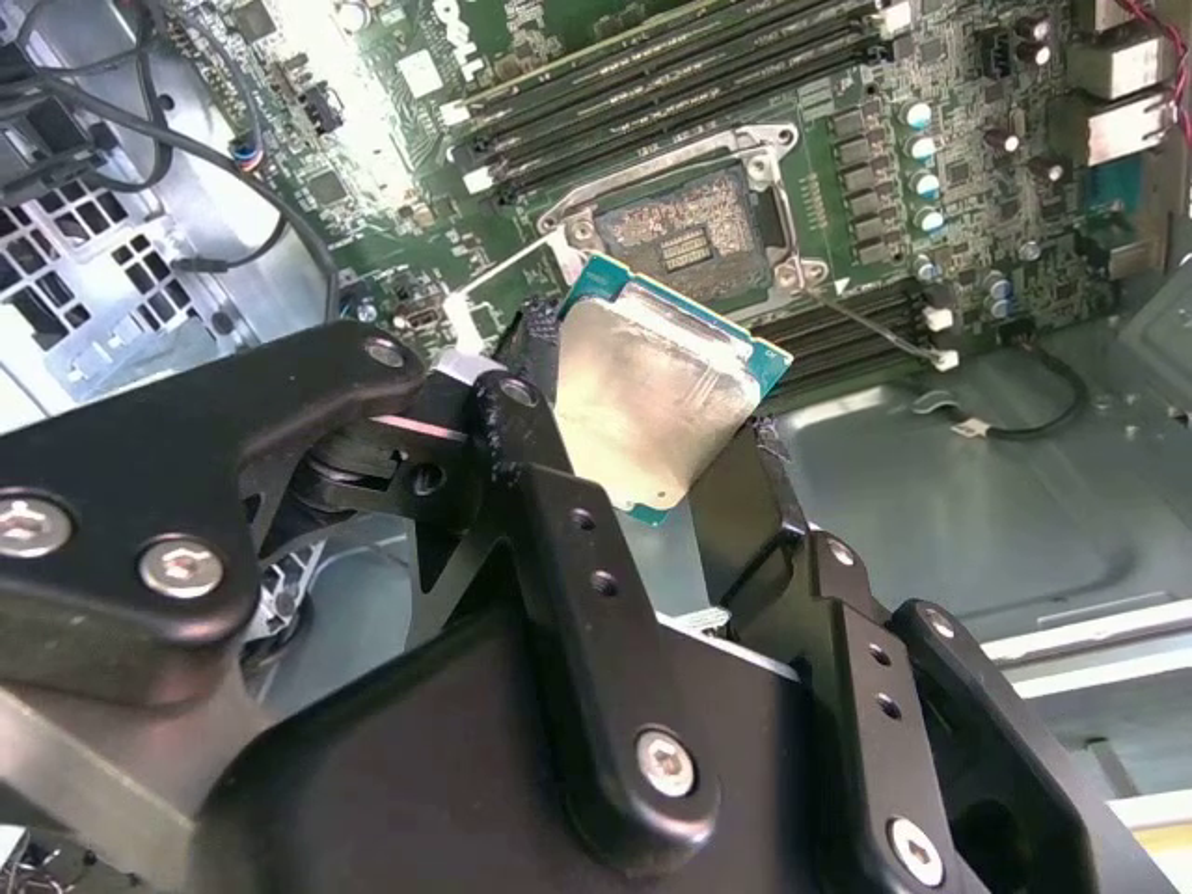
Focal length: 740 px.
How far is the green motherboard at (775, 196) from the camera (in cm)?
27.6
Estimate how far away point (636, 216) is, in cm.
28.5
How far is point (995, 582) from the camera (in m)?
0.236
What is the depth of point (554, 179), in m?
0.277
